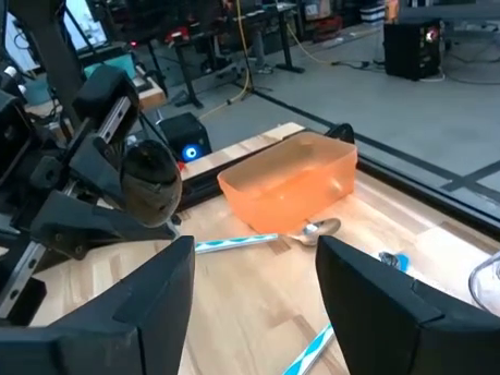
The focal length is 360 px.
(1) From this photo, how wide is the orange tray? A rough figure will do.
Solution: My estimate is 196 millimeters.
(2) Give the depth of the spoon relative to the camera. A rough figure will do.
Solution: The spoon sits about 451 millimeters away.
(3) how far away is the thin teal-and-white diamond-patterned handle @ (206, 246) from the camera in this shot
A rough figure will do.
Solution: I'd say 500 millimeters.
